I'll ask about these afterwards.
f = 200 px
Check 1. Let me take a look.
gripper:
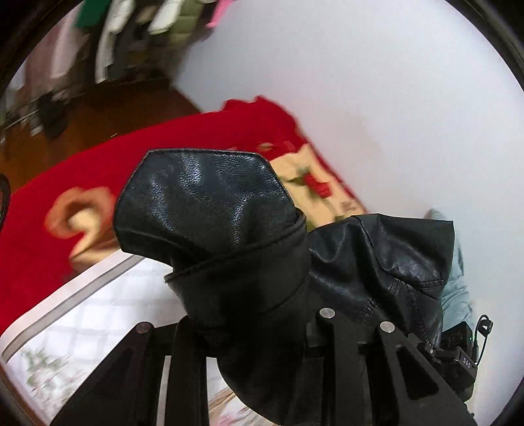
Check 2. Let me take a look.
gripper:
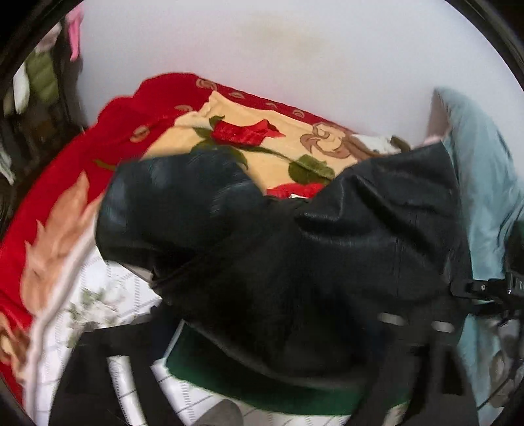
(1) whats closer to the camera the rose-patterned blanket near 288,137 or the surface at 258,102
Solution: The rose-patterned blanket near 288,137.
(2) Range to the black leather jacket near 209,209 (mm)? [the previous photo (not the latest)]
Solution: 64 millimetres.
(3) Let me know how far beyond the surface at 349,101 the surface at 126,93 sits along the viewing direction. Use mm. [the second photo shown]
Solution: 146 millimetres.
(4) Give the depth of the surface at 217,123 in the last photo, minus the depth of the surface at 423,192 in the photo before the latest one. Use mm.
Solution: -333 millimetres.
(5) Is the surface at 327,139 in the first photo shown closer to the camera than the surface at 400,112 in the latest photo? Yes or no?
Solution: No.
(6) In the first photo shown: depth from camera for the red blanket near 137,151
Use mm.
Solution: 376 millimetres.
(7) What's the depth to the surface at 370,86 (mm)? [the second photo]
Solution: 469 millimetres.
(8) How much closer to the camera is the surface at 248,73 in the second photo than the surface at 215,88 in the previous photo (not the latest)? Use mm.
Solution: 541 millimetres.
